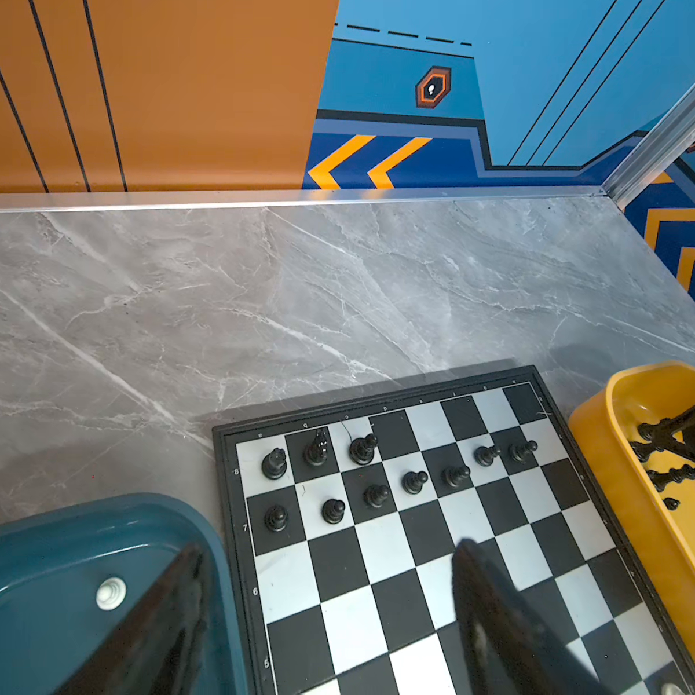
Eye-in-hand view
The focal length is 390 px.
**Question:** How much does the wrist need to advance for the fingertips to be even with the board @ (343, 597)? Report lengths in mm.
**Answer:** The board @ (343, 597) lies ahead of the gripper tips, along the gripper axis, by 96 millimeters.

